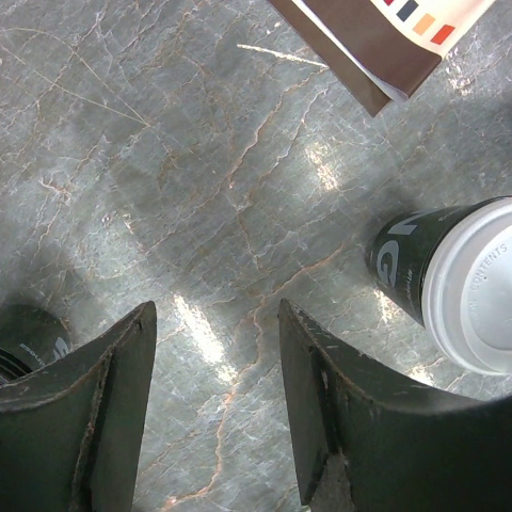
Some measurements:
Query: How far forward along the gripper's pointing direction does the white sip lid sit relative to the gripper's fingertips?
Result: 2.8cm
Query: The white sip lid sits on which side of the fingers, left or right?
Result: Right
